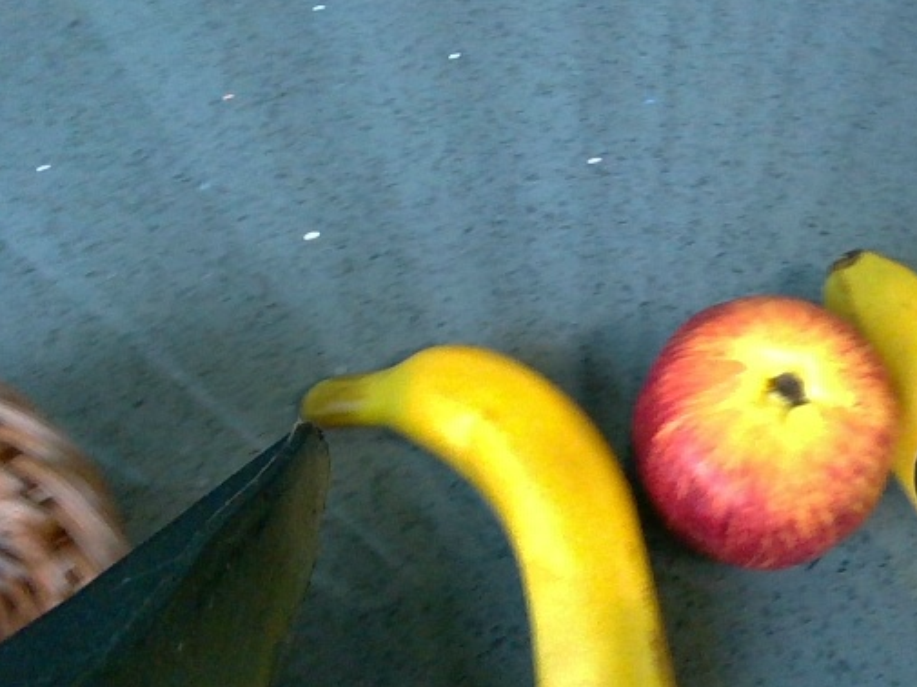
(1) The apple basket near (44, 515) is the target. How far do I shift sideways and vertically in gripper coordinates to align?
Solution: Left by 0.12 m, down by 0.05 m
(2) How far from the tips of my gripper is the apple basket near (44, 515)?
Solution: About 0.13 m
